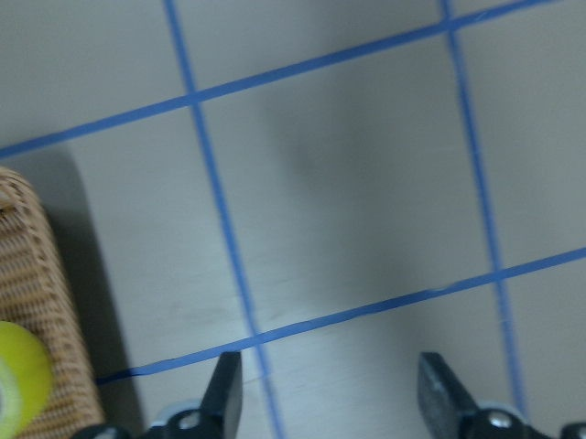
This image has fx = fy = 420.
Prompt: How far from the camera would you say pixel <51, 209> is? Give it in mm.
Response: The camera is 401 millimeters from pixel <51, 209>.

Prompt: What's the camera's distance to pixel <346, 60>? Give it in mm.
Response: Its depth is about 390 millimeters.

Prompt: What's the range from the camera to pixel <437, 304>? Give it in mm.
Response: Roughly 414 millimeters from the viewpoint.

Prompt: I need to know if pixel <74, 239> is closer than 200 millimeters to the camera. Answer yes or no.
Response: No.

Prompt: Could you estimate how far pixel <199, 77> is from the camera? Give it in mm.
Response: Roughly 390 millimeters.

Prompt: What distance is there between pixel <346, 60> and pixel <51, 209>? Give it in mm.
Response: About 309 millimeters.

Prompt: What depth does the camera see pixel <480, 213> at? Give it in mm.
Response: 406 millimeters or so.

